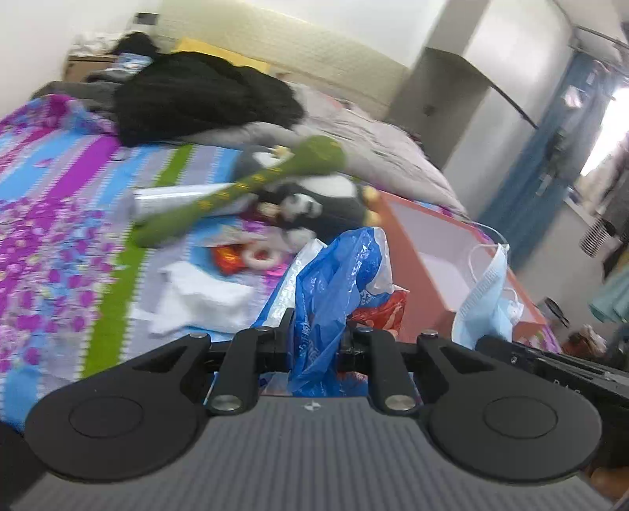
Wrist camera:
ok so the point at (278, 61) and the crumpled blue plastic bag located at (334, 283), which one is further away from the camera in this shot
the point at (278, 61)
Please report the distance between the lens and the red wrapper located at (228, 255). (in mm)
431 millimeters
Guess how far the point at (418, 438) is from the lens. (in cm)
4.7 centimeters
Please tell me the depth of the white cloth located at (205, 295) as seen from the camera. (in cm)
33.1 centimeters
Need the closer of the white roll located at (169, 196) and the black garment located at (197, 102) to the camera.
the white roll
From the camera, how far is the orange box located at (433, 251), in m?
0.726 meters
